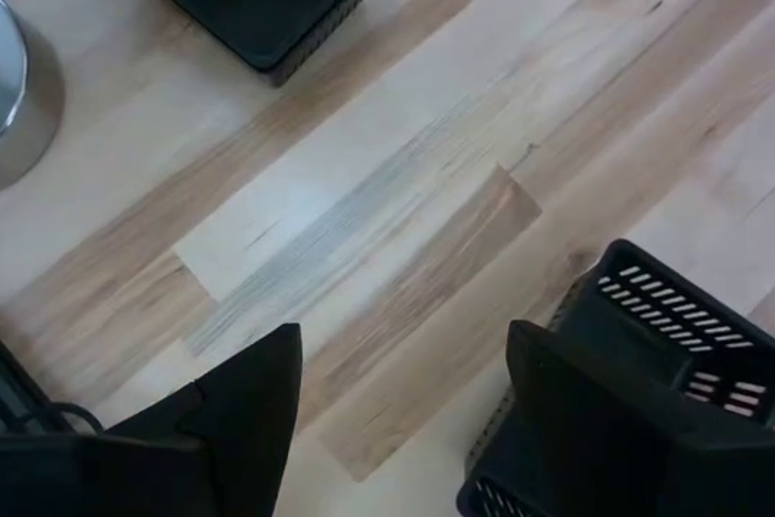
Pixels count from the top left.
> Project the fingertip-to-black basket located at (666,334) vector onto the approach axis: how long is it? A rough figure will do. Tell me briefly.
About 6 inches along the axis.
> The black basket located at (666,334), relative to the gripper: left side or right side? Tell me briefly.
Right, that's it.
